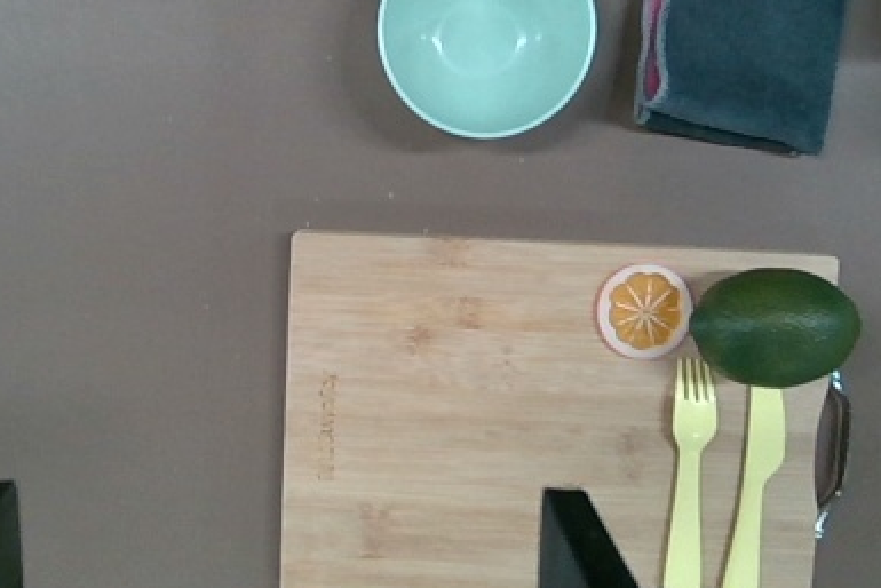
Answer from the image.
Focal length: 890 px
Operator: The cutting board located at (456, 387): still ahead of the fingertips after they advance 50 centimeters in the direction they face? True or false?
Robot: False
Operator: left or right to line up w/ the cutting board located at (456, 387)? Tell me briefly.
Robot: Right, as far as I can tell.
